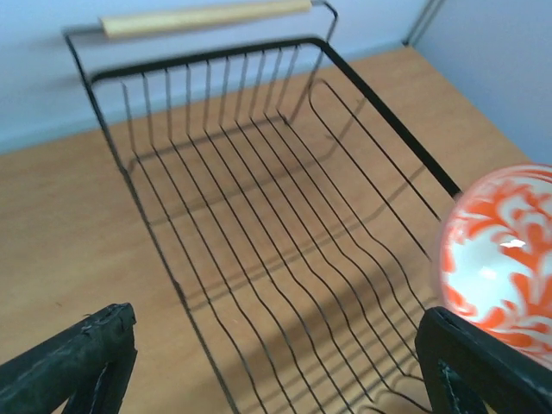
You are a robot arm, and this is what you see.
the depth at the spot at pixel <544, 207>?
about 0.205 m
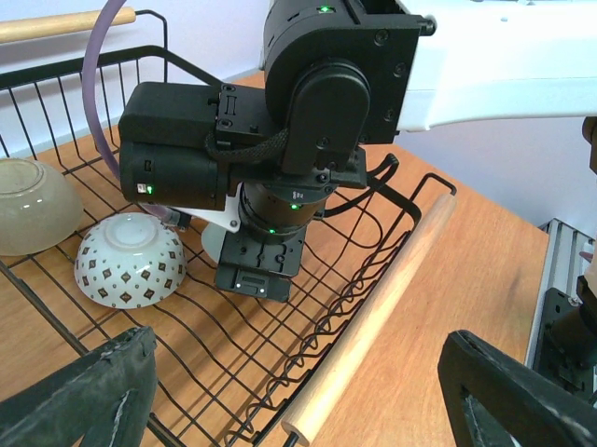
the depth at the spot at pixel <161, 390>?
about 0.349 m
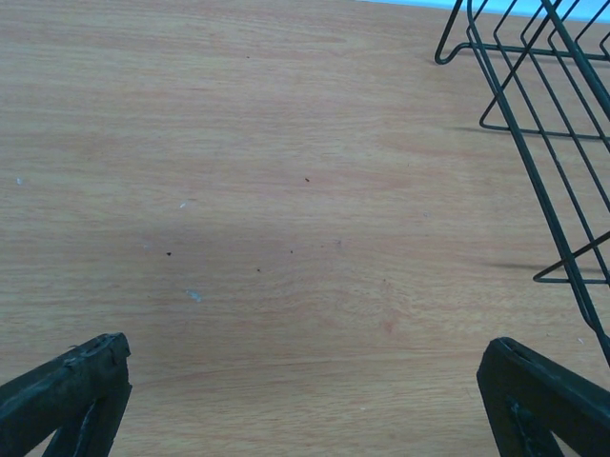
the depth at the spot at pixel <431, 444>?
about 0.184 m
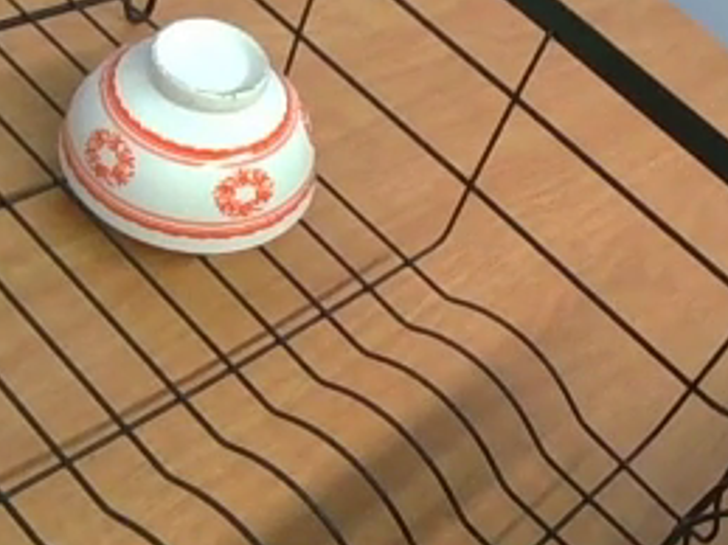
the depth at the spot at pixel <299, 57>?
about 0.622 m
